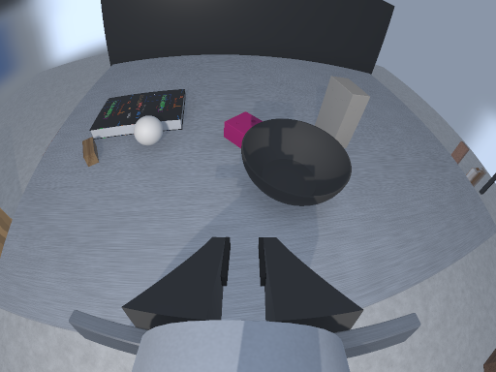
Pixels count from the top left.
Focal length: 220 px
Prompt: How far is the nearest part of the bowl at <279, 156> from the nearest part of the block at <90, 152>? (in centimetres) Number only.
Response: 27.2

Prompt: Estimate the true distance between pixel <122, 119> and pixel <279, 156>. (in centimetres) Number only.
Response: 33.3

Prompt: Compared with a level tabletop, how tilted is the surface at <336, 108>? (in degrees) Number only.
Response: 90

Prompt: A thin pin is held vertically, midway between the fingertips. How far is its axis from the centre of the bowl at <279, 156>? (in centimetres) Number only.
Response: 21.6

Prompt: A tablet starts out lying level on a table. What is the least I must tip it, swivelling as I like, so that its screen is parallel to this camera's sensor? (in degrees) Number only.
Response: 40

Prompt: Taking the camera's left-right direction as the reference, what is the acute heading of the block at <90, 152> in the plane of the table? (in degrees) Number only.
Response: 56

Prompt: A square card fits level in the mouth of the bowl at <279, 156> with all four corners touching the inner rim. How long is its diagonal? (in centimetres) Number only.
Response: 16.5

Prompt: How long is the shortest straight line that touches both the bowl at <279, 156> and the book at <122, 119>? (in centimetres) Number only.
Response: 15.8

